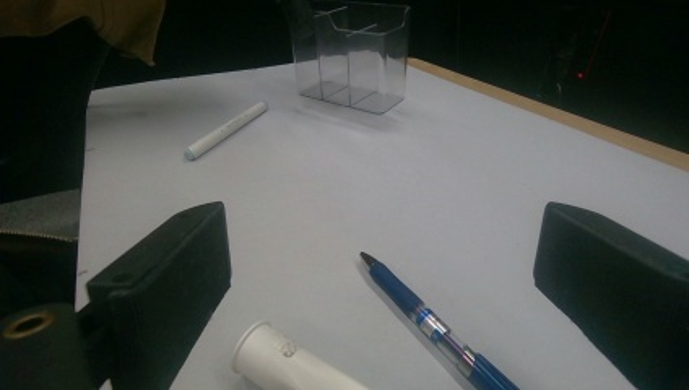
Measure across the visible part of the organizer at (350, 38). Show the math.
Real span ≈ 14.2 cm
Edge pixels: (294, 53), (405, 60)
Apparent span = sqrt((405 - 294)^2 + (60 - 53)^2) = 111 px
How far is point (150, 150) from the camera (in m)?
0.37
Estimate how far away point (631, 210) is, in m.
0.29
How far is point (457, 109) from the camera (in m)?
0.47
